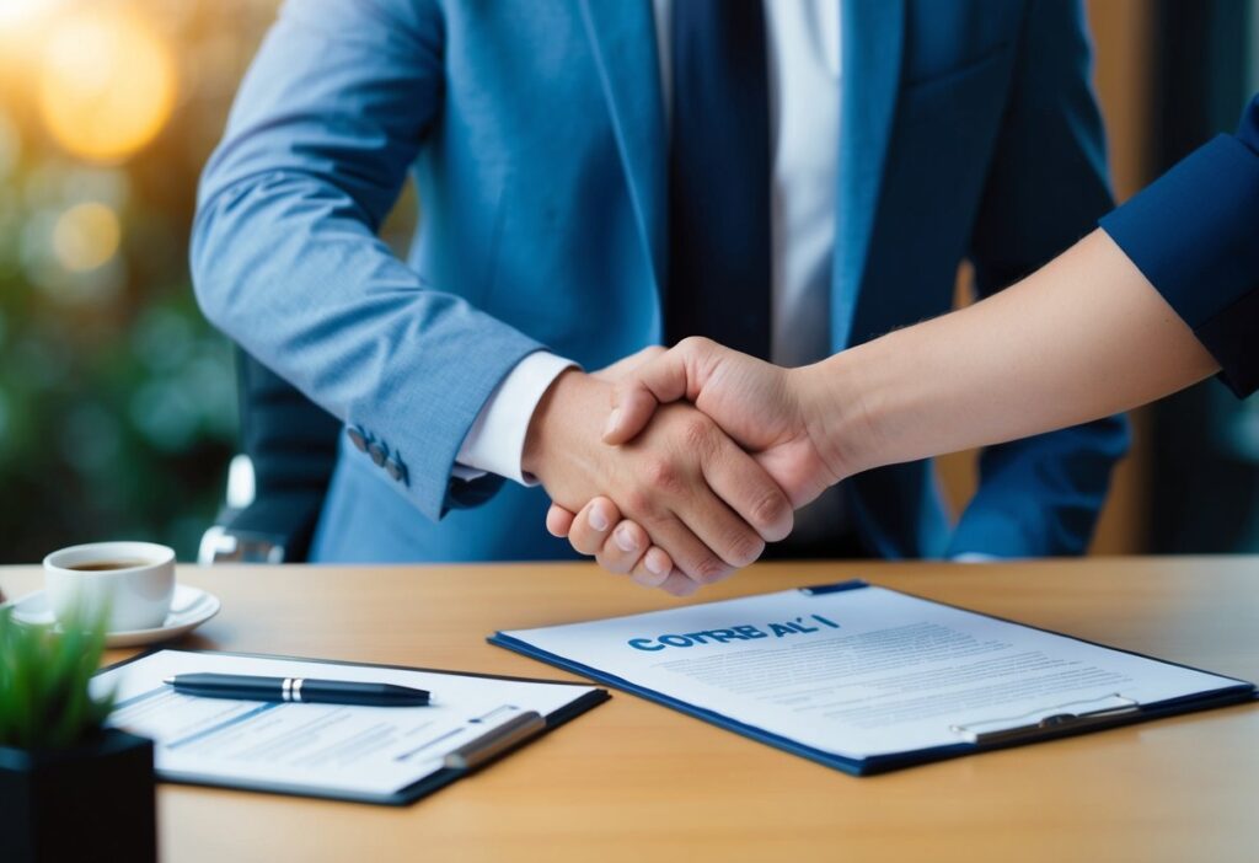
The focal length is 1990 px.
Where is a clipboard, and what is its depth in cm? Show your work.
Position in the image: (424, 784)
Endpoints: (138, 732), (606, 697)
Span in pixels = sqrt((606 - 138)^2 + (732 - 697)^2) = 469 px
Actual span ≈ 19.1 cm
Distance from the camera = focal length * actual span / span in pixels = 1990 * 19.1 / 469 = 81.0 cm
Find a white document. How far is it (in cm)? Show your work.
Position in the image: (862, 666)
Endpoints: (501, 642), (1236, 687)
Span in pixels = sqrt((1236 - 501)^2 + (687 - 642)^2) = 736 px
Actual span ≈ 34.3 cm
Distance from the camera = focal length * actual span / span in pixels = 1990 * 34.3 / 736 = 92.7 cm
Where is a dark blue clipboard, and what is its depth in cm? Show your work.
Position in the image: (403, 792)
Endpoints: (101, 670), (607, 697)
Span in pixels = sqrt((607 - 101)^2 + (697 - 670)^2) = 507 px
Actual span ≈ 19.9 cm
Distance from the camera = focal length * actual span / span in pixels = 1990 * 19.9 / 507 = 78.1 cm
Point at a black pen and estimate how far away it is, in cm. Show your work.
Position in the image: (294, 690)
Endpoints: (162, 682), (427, 697)
Span in pixels = sqrt((427 - 162)^2 + (697 - 682)^2) = 265 px
Actual span ≈ 11.4 cm
Distance from the camera = focal length * actual span / span in pixels = 1990 * 11.4 / 265 = 85.6 cm
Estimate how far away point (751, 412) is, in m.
1.101
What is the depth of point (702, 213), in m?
1.319
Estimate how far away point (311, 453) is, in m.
1.453
